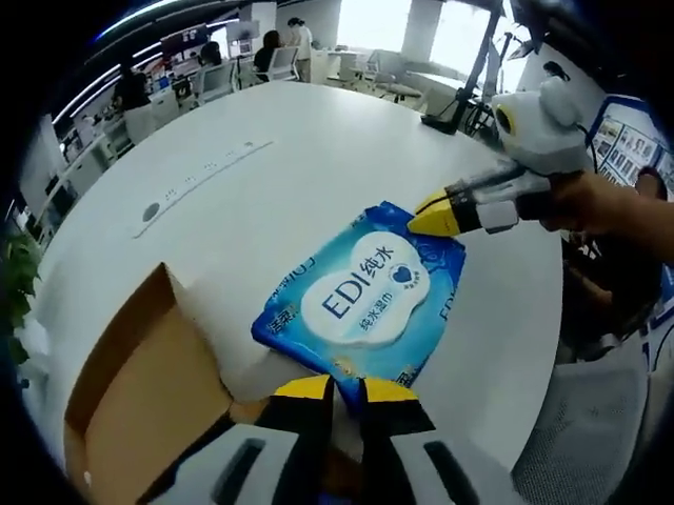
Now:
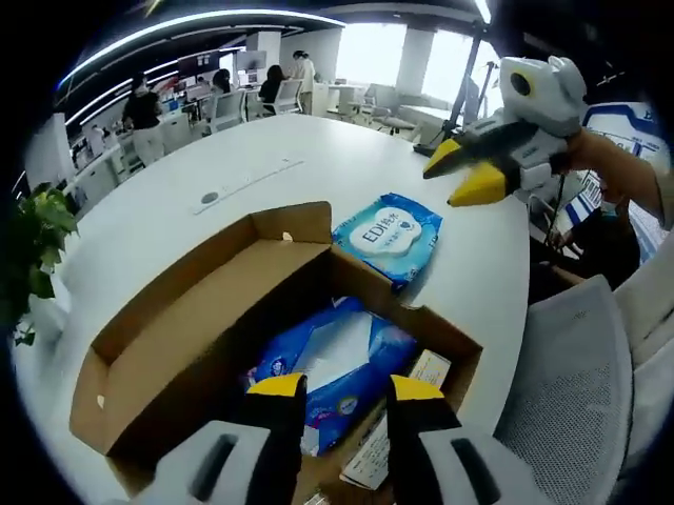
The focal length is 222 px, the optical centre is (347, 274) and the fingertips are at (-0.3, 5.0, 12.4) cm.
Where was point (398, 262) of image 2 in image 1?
[380, 360]
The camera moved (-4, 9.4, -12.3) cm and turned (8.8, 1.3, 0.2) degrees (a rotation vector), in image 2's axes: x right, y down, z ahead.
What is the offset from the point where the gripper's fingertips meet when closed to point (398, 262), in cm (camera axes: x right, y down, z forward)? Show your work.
In image 1: (380, 360)
Lens distortion: small
With the camera's turn undone = (380, 360) rotated by (-8.8, -1.3, -0.2) degrees = (378, 402)
Shift in y = 402 - 262 = 140 px
Pixels from centre = 402 - 274 = 128 px
Depth = (focal length * move down - pixels from centre * move ahead) / shift = (222 * 9.4 - 128 * (-12.3)) / 140 = (2086.8 - (-1574.4)) / 140 = 3661.2 / 140 = 26.2 cm
Right of the camera = (x - centre x) * depth / focal length = (398 - 347) * 26.2 / 222 = 6.0 cm
Down from the camera = (y - centre y) * depth / focal length = (262 - 274) * 26.2 / 222 = -1.4 cm
Offset = (right, down, depth) - fingertips = (6.0, -1.4, 26.2) - (-0.3, 5.0, 12.4) = (6.3, -6.4, 13.8) cm
If I closed now, would that point be between the fingertips? no
